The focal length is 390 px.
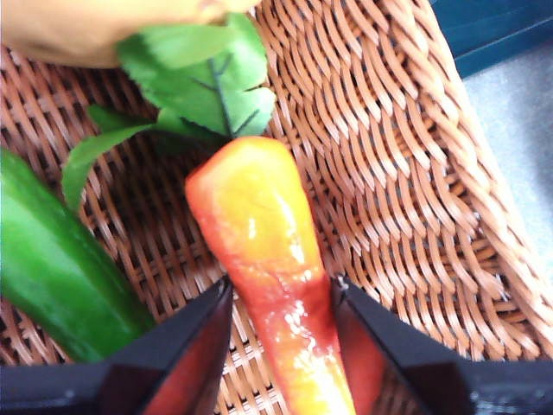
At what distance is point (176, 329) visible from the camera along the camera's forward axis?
0.093 metres

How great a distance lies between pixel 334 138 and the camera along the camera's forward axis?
15.1cm

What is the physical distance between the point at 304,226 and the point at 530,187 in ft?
0.441

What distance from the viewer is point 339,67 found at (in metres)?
0.143

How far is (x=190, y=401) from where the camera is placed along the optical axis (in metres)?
0.101

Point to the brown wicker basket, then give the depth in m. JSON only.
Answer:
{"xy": [389, 172], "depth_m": 0.138}

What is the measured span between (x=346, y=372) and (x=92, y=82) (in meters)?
0.136

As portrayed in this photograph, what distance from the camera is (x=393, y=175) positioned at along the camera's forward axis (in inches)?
5.43

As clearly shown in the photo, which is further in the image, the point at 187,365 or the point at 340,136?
the point at 340,136

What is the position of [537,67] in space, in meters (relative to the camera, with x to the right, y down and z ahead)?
(0.130, -0.072, 0.200)

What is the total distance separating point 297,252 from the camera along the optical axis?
0.122 meters

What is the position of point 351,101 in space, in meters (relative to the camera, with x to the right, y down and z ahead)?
(0.025, -0.038, 0.141)

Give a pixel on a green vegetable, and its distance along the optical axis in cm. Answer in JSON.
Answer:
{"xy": [53, 277], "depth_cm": 11.5}

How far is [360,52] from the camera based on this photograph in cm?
13.5

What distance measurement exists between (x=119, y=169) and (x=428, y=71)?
0.373 feet

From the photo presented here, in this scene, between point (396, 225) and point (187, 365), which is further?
point (396, 225)

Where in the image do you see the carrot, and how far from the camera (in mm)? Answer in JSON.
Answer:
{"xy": [267, 251], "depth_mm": 120}

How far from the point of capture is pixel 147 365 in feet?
0.257

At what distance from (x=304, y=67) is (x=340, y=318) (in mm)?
97

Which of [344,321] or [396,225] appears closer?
[344,321]
